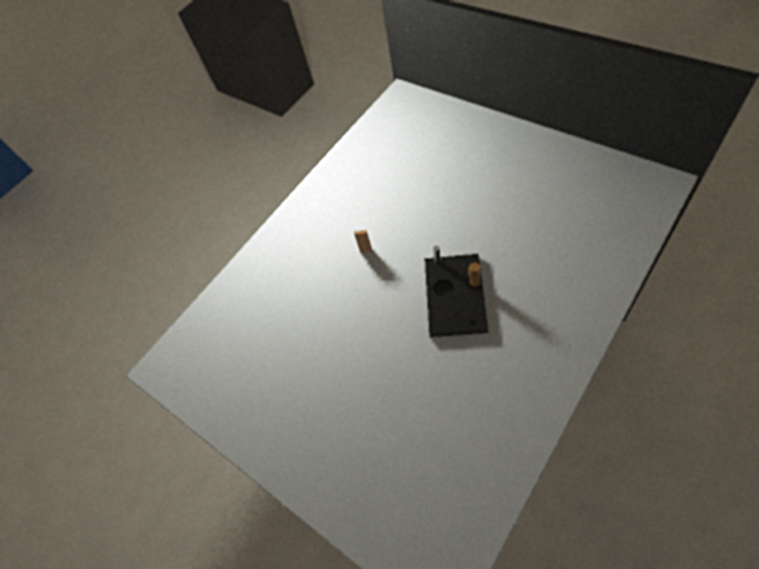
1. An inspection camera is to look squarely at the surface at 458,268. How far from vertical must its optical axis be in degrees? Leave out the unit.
0
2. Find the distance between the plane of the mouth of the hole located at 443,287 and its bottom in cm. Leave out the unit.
1.5
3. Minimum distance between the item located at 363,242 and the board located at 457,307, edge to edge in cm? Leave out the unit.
12.8
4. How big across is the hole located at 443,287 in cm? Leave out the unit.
4.5
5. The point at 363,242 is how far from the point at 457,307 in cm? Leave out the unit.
26.5
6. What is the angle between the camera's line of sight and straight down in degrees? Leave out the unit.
32
